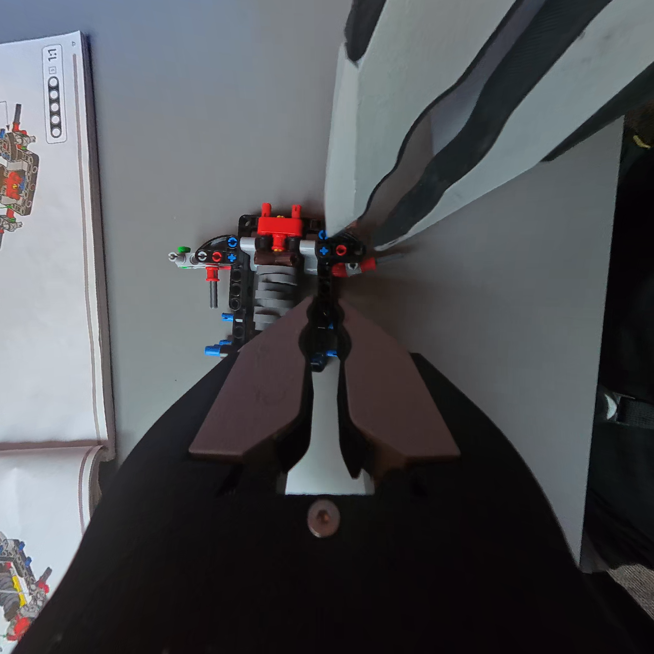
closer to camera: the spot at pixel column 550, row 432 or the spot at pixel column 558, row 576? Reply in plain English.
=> Going with the spot at pixel column 558, row 576.
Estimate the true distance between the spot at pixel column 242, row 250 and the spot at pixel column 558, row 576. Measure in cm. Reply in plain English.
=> They're about 15.4cm apart.
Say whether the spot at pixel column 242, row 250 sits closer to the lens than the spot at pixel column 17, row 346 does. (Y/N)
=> Y
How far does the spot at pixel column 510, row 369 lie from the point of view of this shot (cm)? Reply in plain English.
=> The depth is 15.8cm.
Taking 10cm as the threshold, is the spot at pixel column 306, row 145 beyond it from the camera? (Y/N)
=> Y
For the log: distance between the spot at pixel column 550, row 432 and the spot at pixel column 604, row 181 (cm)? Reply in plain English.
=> 14.5cm or so.
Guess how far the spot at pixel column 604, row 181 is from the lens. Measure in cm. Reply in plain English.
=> About 15.4cm from the camera.
